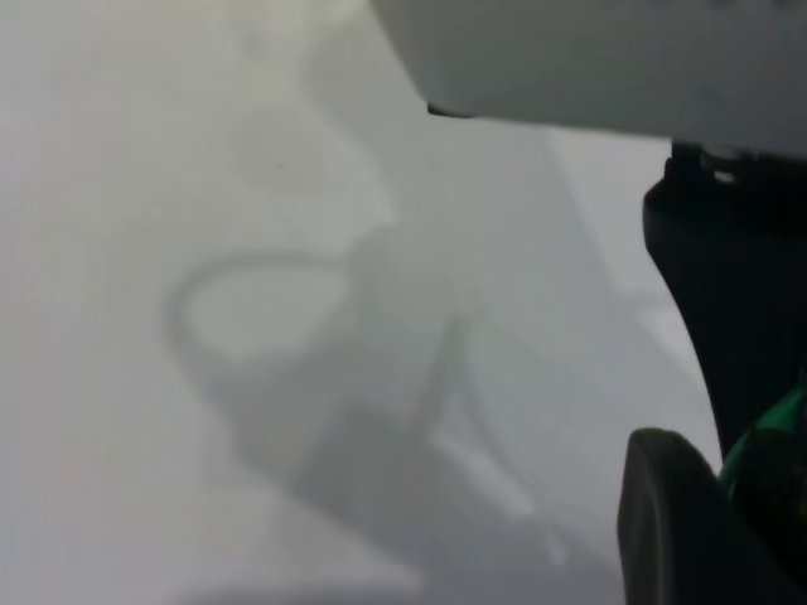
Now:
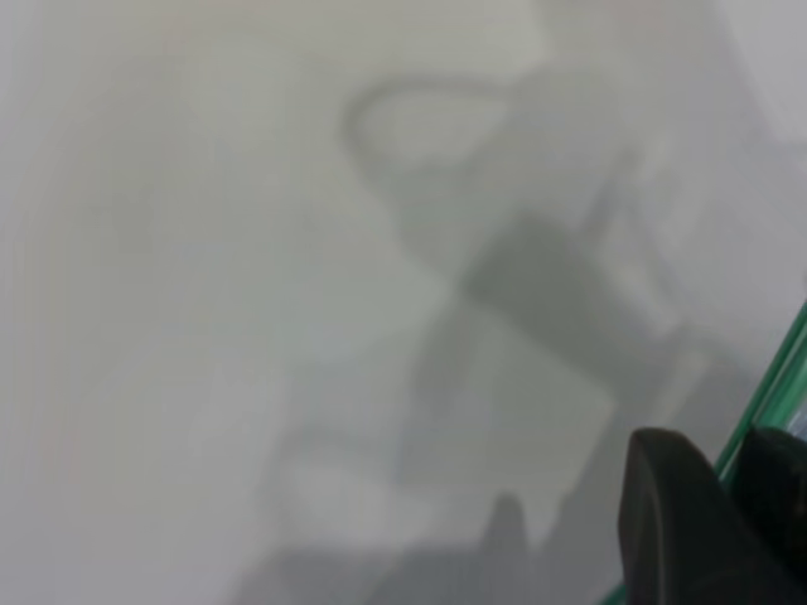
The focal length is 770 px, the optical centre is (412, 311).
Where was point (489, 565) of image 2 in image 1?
out of view
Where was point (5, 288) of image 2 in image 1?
out of view
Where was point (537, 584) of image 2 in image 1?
out of view
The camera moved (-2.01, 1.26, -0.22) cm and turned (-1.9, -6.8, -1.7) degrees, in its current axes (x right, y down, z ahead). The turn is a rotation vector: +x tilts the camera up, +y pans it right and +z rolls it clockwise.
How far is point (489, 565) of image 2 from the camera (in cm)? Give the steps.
Same point in image 1: out of view, so can't triangulate
Depth ≈ 19.7 cm
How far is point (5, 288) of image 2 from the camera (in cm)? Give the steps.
Same point in image 1: out of view, so can't triangulate
Depth ≈ 21.5 cm
